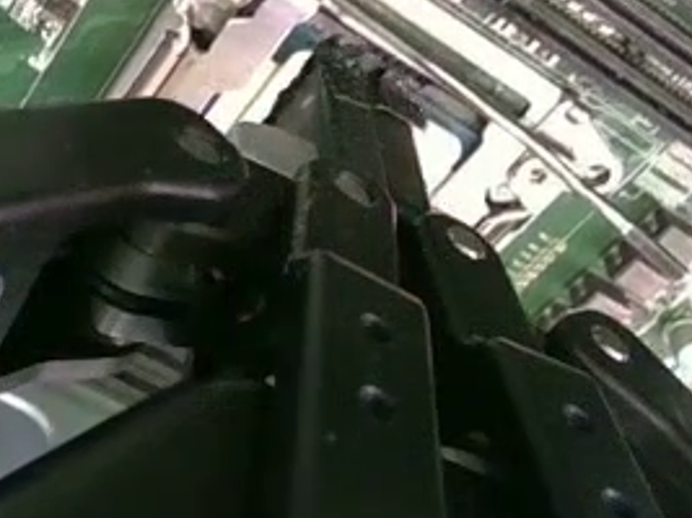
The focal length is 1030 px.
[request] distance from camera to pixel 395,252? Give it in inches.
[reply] Estimated at 4.5 inches.
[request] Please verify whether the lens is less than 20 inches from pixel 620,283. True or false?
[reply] true
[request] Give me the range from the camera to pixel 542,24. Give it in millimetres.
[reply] I'd say 184 millimetres.
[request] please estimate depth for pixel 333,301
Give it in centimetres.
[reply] Roughly 9.3 centimetres.
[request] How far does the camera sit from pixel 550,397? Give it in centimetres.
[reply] That's 9.7 centimetres.
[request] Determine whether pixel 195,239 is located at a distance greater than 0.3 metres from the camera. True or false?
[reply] false
